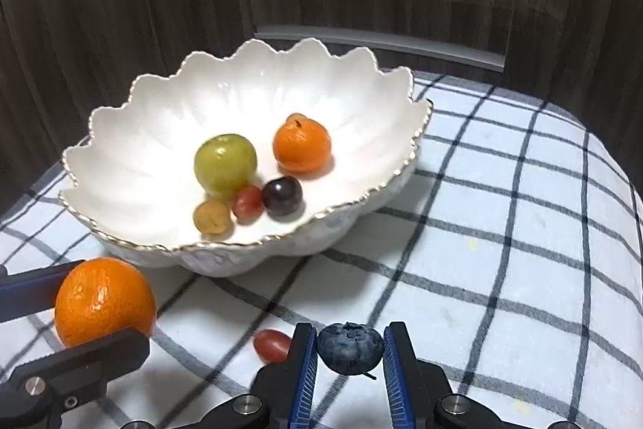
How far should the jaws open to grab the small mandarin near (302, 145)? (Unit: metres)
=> 0.045
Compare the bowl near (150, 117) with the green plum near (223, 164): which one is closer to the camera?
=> green plum
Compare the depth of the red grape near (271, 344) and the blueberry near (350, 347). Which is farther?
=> red grape
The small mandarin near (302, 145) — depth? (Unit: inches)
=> 10.5
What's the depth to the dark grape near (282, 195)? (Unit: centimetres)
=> 24.3
